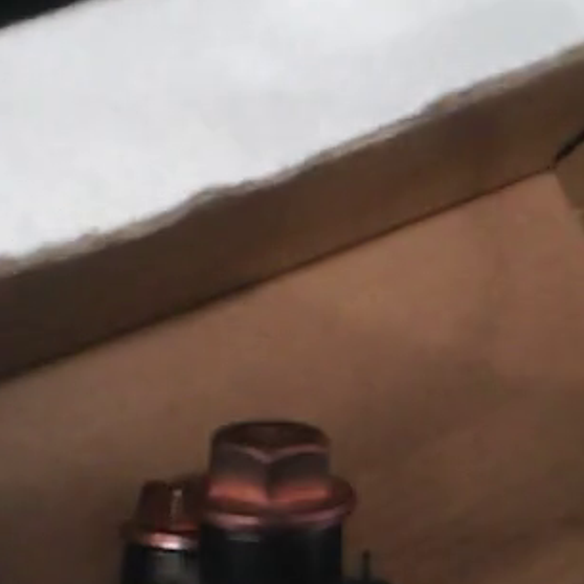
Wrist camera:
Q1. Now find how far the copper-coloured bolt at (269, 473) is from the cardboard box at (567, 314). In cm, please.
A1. 8.7 cm.

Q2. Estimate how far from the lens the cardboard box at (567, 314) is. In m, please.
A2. 0.170 m.

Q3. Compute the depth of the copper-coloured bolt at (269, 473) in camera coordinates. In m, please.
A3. 0.105 m.

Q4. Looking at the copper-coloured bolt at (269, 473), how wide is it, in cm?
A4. 1.4 cm.

